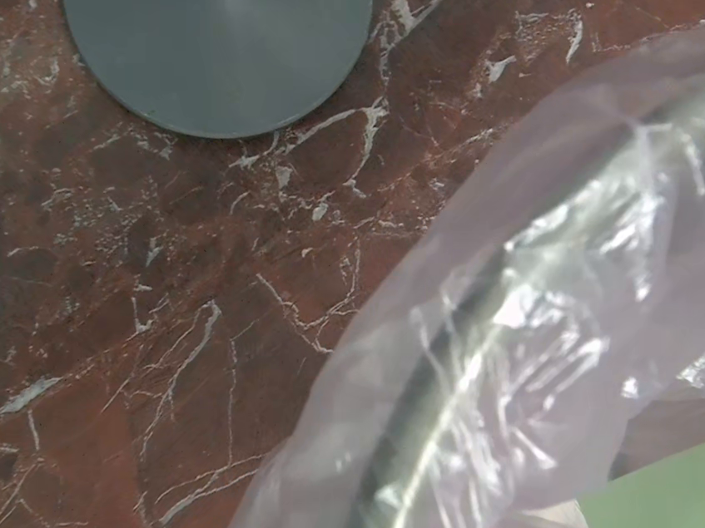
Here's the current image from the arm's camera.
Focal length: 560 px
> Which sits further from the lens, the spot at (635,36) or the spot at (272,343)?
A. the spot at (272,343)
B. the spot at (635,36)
B
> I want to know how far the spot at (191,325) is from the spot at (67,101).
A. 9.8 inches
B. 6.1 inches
B
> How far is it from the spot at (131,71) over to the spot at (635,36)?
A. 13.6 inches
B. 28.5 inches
A
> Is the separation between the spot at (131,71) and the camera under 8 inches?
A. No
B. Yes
A
